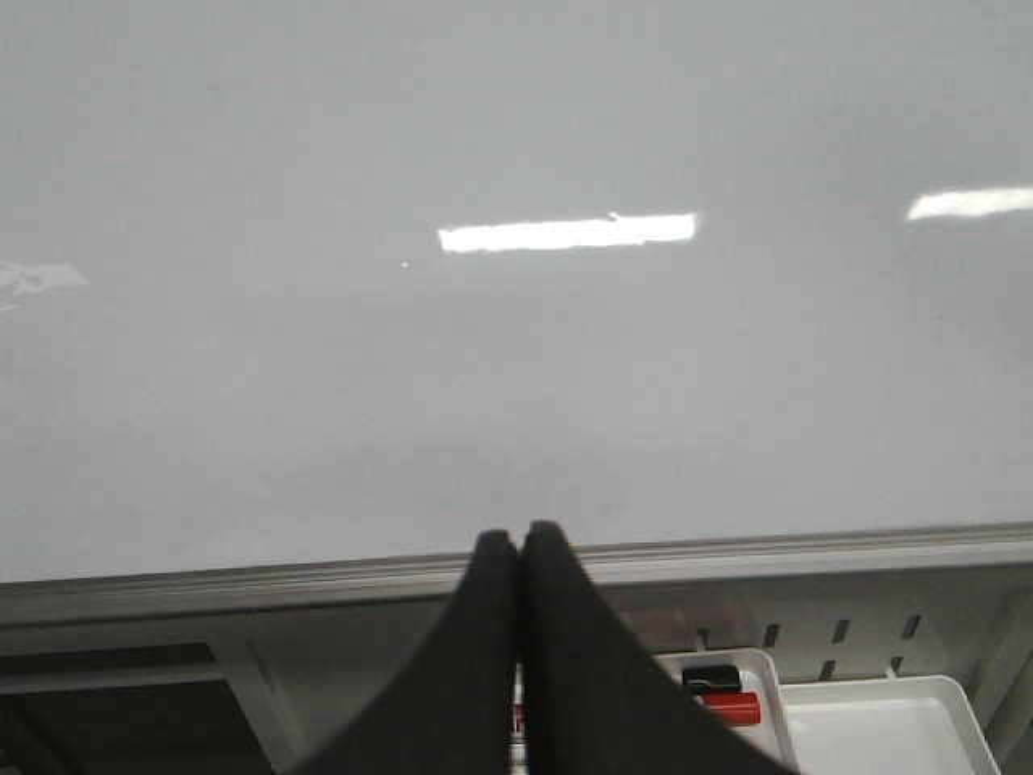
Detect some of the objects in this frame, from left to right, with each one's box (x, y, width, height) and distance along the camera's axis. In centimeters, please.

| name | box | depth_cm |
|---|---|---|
| white plastic tray | [657, 649, 140, 120] | 46.1 |
| black plastic object | [681, 665, 61, 31] | 45.7 |
| white plastic tray | [781, 675, 218, 100] | 47.6 |

